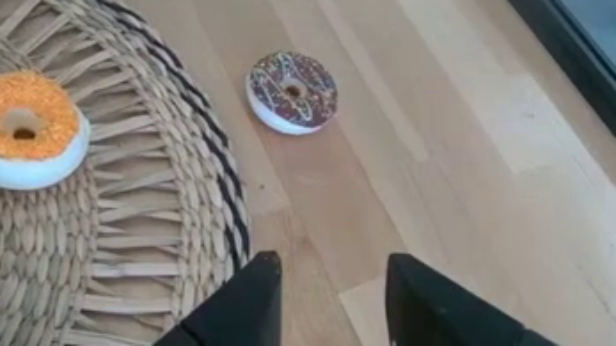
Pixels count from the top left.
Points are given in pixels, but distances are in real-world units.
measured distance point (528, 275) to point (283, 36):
18.9 centimetres.
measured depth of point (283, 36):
34.1 centimetres.
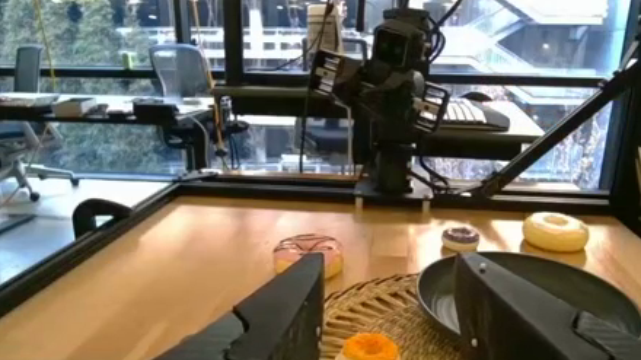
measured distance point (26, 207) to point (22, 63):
105.2 centimetres.
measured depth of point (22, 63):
356.3 centimetres.
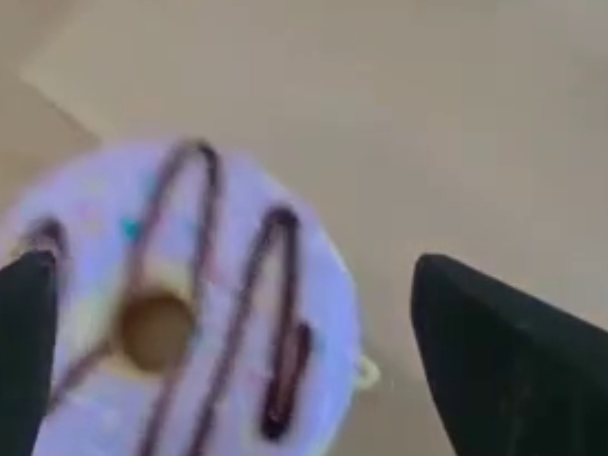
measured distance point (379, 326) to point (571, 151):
5.9 centimetres.
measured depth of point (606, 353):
8.1 centimetres.
